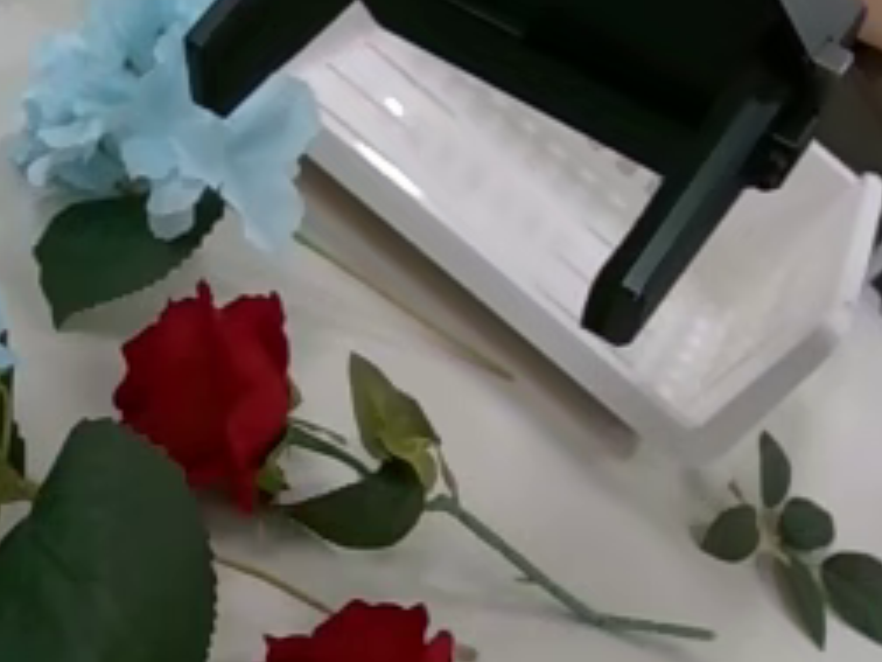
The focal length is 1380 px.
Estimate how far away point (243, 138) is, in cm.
54.7
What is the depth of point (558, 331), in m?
0.696
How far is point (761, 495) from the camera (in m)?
0.762
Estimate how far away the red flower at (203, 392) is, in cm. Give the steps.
Real span ≈ 6.3 cm
Endpoints: (122, 379), (288, 407)
Span in the image = √((288 − 122)² + (407 − 379)²) = 168 px
Depth = focal length × real span ÷ span in the image = 1380 × 6.3 ÷ 168 = 51.8 cm
